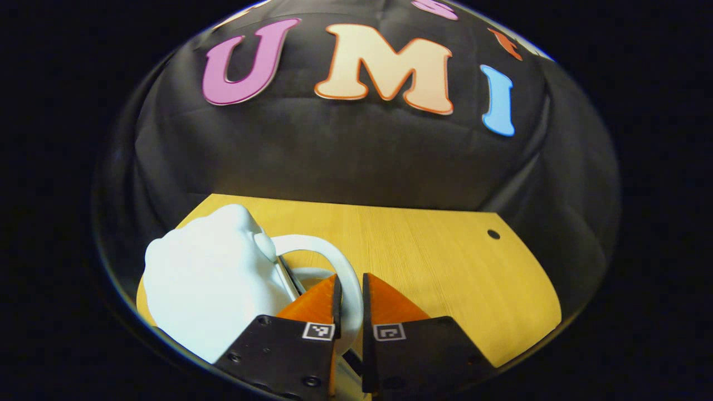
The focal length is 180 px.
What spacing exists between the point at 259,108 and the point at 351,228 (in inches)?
17.00

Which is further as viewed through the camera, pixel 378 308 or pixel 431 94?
pixel 431 94

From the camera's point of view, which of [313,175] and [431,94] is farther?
[313,175]

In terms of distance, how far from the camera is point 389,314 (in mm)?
78

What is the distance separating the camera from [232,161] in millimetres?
436

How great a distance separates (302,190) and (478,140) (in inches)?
20.96

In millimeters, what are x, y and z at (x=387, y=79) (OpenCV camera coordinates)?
(72, -323, 311)

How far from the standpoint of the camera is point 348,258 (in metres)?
0.36

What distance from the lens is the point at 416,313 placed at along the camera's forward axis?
0.251ft

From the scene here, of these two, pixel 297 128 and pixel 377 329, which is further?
pixel 297 128

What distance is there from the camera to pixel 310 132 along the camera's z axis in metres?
0.39

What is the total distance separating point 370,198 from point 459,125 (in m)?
0.34

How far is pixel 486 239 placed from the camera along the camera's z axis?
0.42 m

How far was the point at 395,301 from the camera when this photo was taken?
9.2 centimetres

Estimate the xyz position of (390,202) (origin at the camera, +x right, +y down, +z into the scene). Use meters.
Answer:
(0.100, -0.003, 0.511)

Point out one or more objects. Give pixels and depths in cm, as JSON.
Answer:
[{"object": "suitcase", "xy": [214, 281], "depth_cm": 9.6}, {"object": "worktop", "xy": [423, 250], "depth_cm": 38.9}]

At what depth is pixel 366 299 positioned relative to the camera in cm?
9.5

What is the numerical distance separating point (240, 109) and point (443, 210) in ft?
2.32
